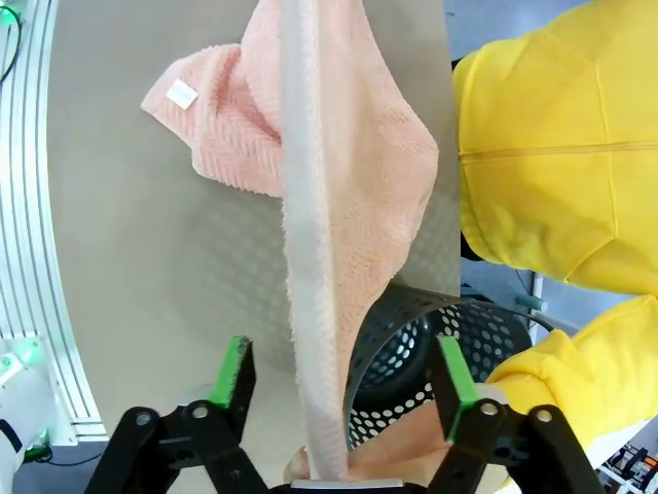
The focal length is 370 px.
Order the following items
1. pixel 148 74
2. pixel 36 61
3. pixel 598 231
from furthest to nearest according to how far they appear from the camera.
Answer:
pixel 36 61 > pixel 148 74 > pixel 598 231

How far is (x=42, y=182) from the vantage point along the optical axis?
1.617 ft

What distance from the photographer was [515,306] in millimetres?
1804

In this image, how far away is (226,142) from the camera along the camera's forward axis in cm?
41.4

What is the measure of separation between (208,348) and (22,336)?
1.327 ft

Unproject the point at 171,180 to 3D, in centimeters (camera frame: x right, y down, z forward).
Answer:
(-20.2, -9.4, 43.7)

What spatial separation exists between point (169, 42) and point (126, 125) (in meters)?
0.12

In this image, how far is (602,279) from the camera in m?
0.40

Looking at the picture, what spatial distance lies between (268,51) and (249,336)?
37.0 centimetres

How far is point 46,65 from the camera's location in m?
0.46

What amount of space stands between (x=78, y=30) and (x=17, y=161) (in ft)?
0.89

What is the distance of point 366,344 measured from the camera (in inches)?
14.39

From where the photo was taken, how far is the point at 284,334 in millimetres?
514

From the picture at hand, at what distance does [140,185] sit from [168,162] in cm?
4.7

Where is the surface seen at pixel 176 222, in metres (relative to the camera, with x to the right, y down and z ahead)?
(-0.197, -0.040, 0.448)

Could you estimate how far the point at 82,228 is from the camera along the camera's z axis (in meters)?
0.41

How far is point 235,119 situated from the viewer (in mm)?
411

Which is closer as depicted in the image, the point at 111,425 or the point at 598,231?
the point at 598,231

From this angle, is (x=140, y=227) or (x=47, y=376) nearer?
(x=140, y=227)

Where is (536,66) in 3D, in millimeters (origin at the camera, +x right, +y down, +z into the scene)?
(272, -248, 395)

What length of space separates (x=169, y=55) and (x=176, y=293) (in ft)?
1.04

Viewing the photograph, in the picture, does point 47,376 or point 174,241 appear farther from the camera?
point 47,376

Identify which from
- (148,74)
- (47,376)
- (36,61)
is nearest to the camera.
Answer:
(148,74)
